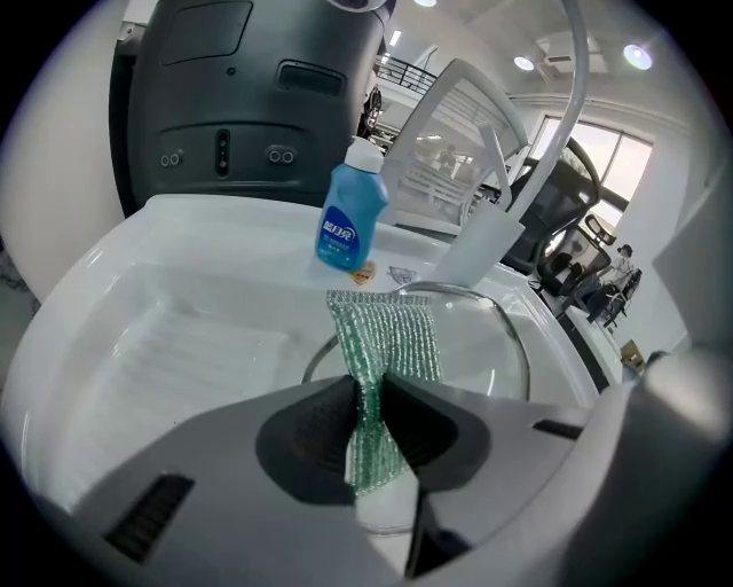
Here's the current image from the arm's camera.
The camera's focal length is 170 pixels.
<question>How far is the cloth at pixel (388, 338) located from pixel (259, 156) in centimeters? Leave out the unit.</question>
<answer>38.6</answer>
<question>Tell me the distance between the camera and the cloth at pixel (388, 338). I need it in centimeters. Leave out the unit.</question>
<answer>11.0</answer>
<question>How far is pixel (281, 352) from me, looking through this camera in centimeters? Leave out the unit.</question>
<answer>15.9</answer>
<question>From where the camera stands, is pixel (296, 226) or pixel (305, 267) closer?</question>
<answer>pixel (305, 267)</answer>
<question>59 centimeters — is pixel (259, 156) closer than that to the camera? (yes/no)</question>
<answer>yes</answer>
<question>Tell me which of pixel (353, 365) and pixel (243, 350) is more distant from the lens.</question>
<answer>pixel (243, 350)</answer>
